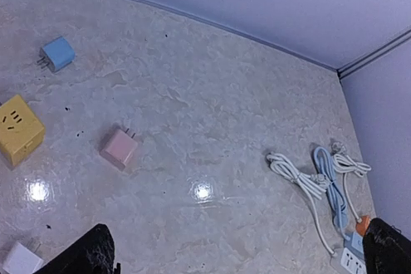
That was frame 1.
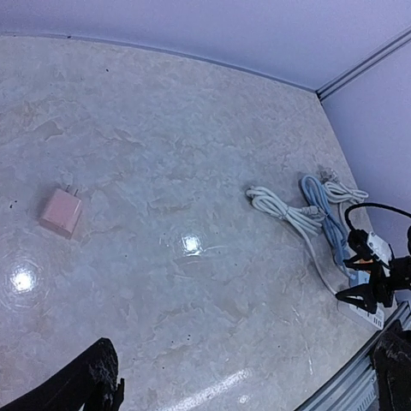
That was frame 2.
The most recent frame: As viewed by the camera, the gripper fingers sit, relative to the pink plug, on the right.
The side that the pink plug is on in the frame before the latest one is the left.
